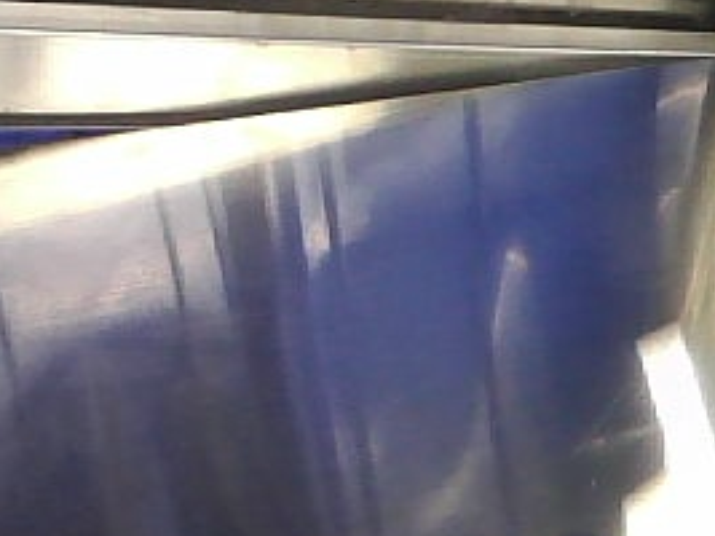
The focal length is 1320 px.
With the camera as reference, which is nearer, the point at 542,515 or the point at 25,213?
the point at 542,515

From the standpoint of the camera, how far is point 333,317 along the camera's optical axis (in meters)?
0.516

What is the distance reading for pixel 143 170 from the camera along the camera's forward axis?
588 mm

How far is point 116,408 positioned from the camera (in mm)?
467

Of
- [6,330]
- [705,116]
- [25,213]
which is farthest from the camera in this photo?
[705,116]

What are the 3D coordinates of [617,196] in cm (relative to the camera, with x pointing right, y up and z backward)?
(12.0, 3.3, -60.5)

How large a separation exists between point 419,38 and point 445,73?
0.91 inches

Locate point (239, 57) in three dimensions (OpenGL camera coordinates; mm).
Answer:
(-54, 98, -627)

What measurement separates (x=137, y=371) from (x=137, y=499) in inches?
2.48

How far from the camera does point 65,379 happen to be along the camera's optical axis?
1.569 feet

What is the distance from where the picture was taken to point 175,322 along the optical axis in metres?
0.508

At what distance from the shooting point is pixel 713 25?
764 millimetres

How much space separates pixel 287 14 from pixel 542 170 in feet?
0.500

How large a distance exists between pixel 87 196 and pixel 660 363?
0.810 feet

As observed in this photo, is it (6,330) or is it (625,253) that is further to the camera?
(625,253)

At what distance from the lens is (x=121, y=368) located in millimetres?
484

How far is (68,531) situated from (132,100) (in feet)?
0.835

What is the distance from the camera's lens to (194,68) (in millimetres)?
622

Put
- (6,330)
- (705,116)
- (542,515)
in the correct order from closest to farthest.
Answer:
(542,515) → (6,330) → (705,116)

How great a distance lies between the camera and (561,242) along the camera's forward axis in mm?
570

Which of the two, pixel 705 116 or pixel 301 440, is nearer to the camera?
pixel 301 440

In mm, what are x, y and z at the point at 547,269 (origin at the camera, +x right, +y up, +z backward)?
(80, 0, -554)

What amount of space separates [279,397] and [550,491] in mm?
102
